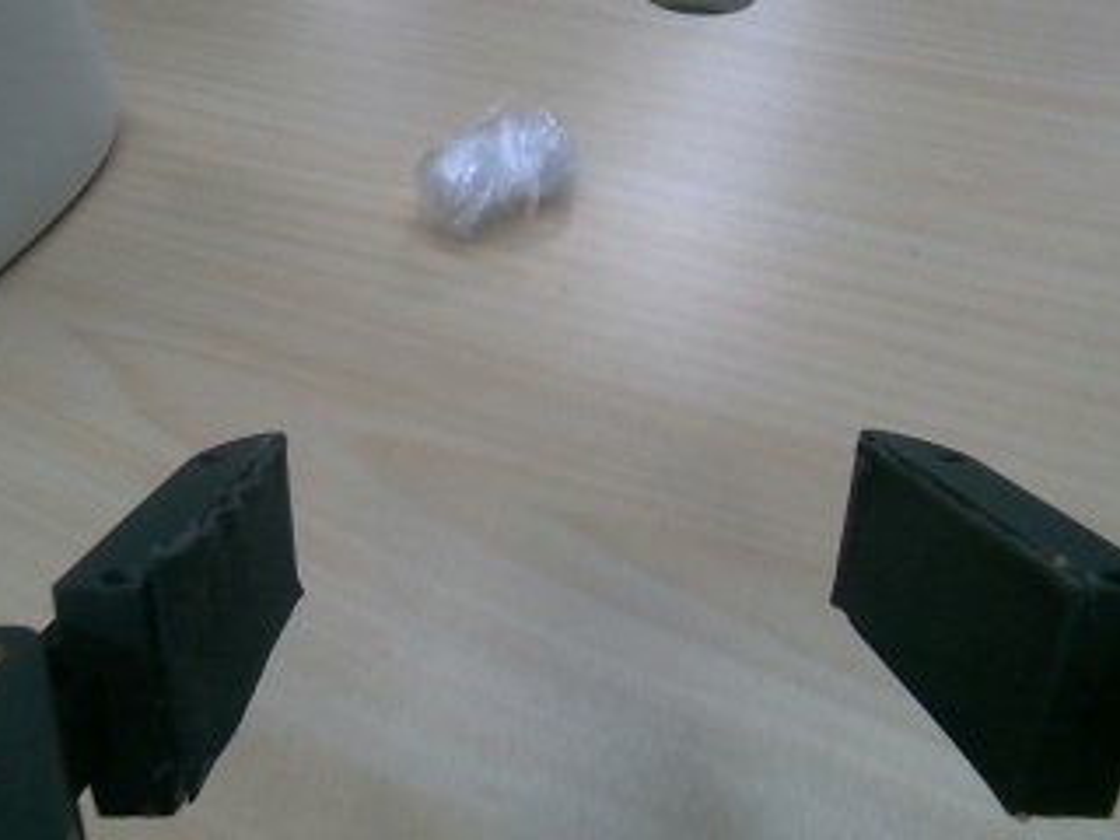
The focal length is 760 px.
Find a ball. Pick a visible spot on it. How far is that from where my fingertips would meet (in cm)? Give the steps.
Where the fingertips would meet: pixel (556, 464), depth ~ 11.2 cm
Ball: pixel (491, 169), depth ~ 22.1 cm
Forward = object depth - fingertip depth = 22.1 - 11.2 = 10.9 cm
Right of the fingertips ~ -1.0 cm
Down from the fingertips ~ -7.9 cm
Distance = sqrt(forward**2 + right**2 + down**2) = sqrt(10.9**2 + (-1.0)**2 + (-7.9)**2) = 13.5 cm
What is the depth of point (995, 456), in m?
0.176
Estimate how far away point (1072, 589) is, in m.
0.063
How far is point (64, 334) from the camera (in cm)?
20.0
